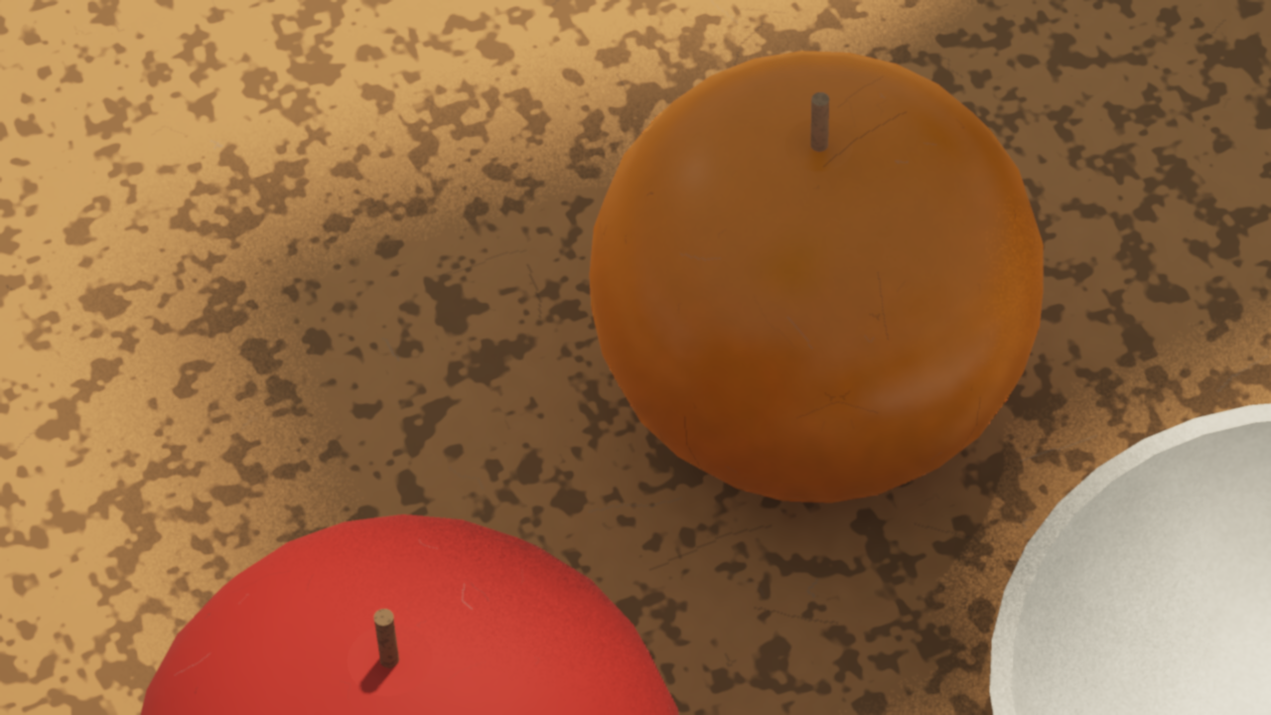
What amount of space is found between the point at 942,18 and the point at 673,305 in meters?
0.116

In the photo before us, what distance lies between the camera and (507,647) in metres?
0.498

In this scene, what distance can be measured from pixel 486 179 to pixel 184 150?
0.164ft

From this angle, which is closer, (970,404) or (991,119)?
(970,404)

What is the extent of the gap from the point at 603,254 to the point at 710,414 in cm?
3.0

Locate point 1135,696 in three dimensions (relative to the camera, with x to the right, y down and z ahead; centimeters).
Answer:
(7.2, 4.9, 56.4)

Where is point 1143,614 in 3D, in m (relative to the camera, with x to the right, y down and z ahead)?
(0.074, 0.037, 0.567)

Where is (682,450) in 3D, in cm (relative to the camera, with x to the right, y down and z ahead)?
(0.7, 1.4, 57.0)

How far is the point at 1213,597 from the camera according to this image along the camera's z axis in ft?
1.876

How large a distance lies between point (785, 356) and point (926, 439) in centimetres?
2.7

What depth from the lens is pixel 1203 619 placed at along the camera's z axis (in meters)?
0.571

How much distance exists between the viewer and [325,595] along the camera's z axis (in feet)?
1.652

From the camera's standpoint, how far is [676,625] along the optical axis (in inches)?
22.81

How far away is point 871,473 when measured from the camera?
1.844 feet

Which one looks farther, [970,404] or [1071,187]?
[1071,187]

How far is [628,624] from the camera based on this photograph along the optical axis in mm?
520

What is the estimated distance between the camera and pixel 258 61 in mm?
646

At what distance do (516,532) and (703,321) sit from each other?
58 millimetres

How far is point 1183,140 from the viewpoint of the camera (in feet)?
2.072

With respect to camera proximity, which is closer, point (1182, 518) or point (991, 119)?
point (1182, 518)
